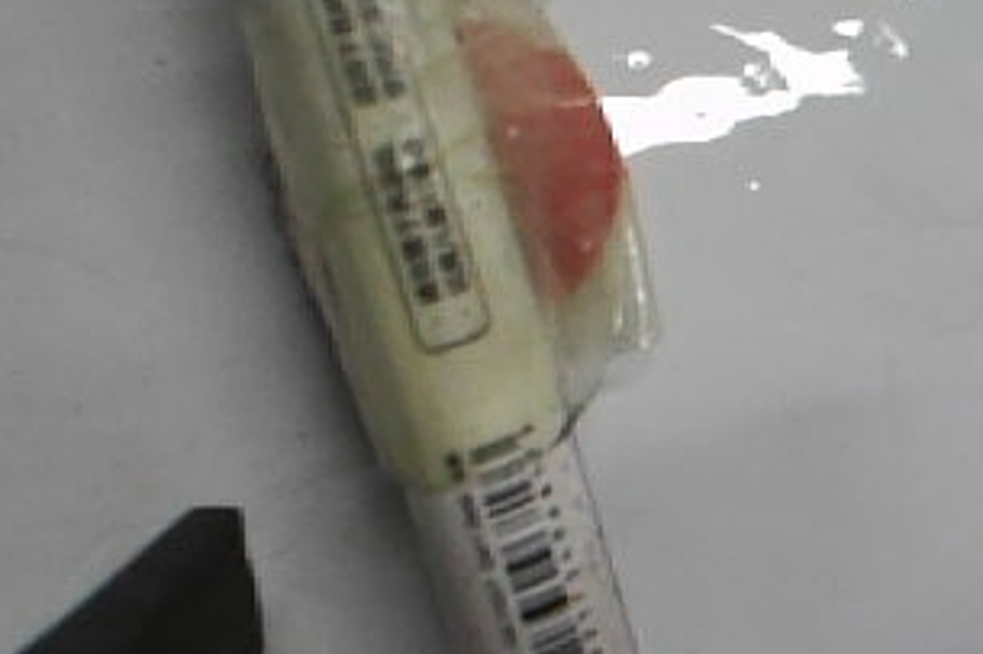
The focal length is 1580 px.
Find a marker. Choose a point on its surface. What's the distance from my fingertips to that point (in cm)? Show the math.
Where the fingertips would meet: pixel (680, 629), depth ≈ 11.6 cm
Marker: pixel (401, 207), depth ≈ 12.4 cm
Forward = object depth - fingertip depth = 12.4 - 11.6 = 0.8 cm
Right of the fingertips ≈ -2.2 cm
Down from the fingertips ≈ -3.1 cm
Total distance = √(forward² + right² + down²) = √(0.8² + (-2.2)² + (-3.1)²) = 3.9 cm
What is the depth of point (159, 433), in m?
0.143
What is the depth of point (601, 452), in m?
0.152
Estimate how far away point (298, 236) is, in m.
0.131
